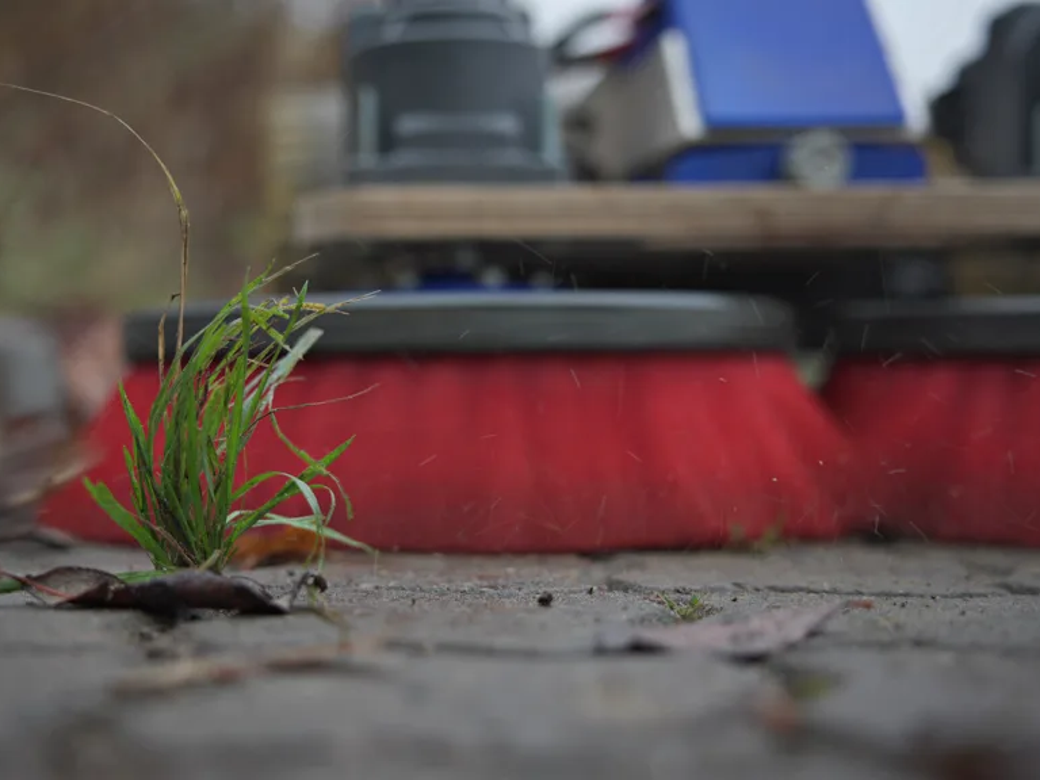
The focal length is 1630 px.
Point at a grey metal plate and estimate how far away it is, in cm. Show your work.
Position in the image: (526, 325)
Edge pixels: (126, 325), (791, 320)
Size in the image = sqrt((791 - 126)^2 + (325 - 320)^2) = 665 px
True size ≈ 29.6 cm
Depth = focal length * true size / size in the image = 1630 * 29.6 / 665 = 72.6 cm
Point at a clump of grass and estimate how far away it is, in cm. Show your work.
Position in the image: (214, 421)
Edge pixels: (140, 133), (224, 562)
Size in the image = sqrt((224 - 140)^2 + (562 - 133)^2) = 437 px
True size ≈ 16.1 cm
Depth = focal length * true size / size in the image = 1630 * 16.1 / 437 = 60.1 cm
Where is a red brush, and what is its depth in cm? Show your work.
Position in the image: (540, 427)
Edge pixels: (91, 427), (840, 432)
Size in the image = sqrt((840 - 91)^2 + (432 - 427)^2) = 749 px
True size ≈ 33.2 cm
Depth = focal length * true size / size in the image = 1630 * 33.2 / 749 = 72.3 cm
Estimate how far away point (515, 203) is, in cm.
82.9
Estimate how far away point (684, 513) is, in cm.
70.7
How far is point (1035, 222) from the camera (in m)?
0.863
